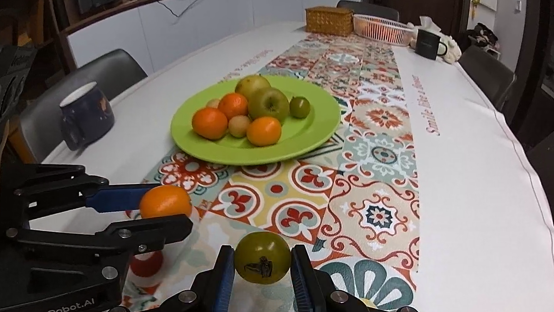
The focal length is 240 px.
### What is the distance between the dark blue mug located at (86, 109) and the orange located at (210, 123), measured point to point? Measure in mm.
230 mm

### Need the closer of the wicker box located at (321, 19) and the green apple located at (270, 102) to the camera.
the green apple

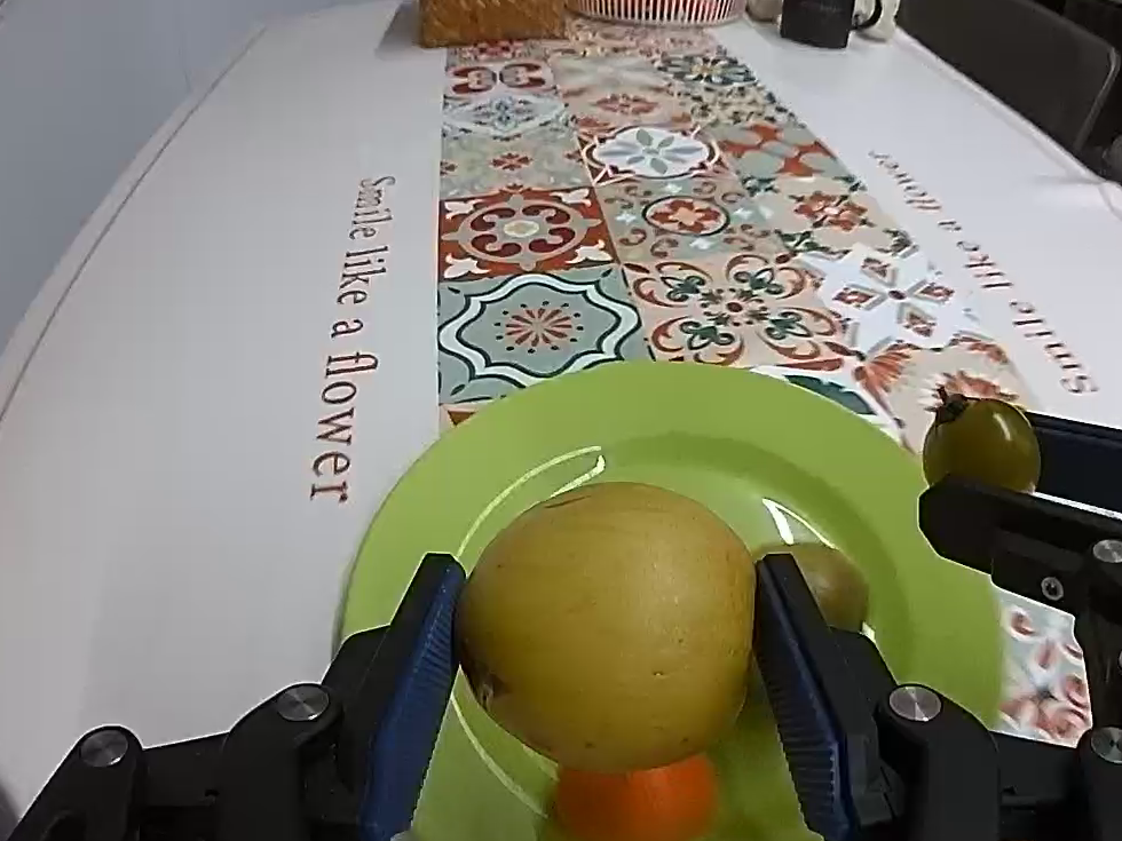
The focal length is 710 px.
### What is the distance between the green plate located at (783, 462) and the large yellow pear-like fruit located at (605, 627), measured point to point? Measure in mm.
183 mm

### Need the closer of the large yellow pear-like fruit located at (605, 627) and the green plate to the camera.
the large yellow pear-like fruit

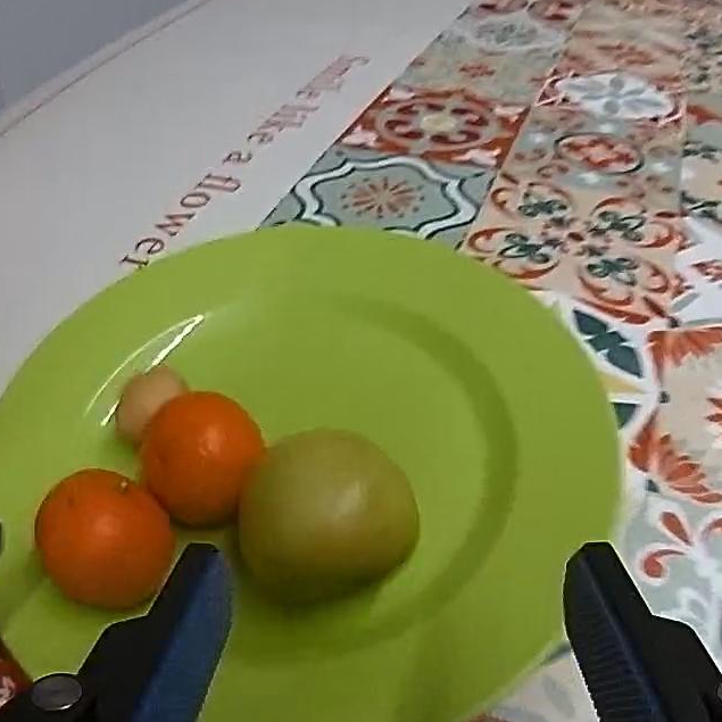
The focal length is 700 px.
### What is the distance between the green plate located at (403, 341) and the big green round fruit located at (328, 516), measured point to point? Measure in mm.
104 mm

### Need the closer of the green plate and the orange located at (100, 527) to the camera.
the orange

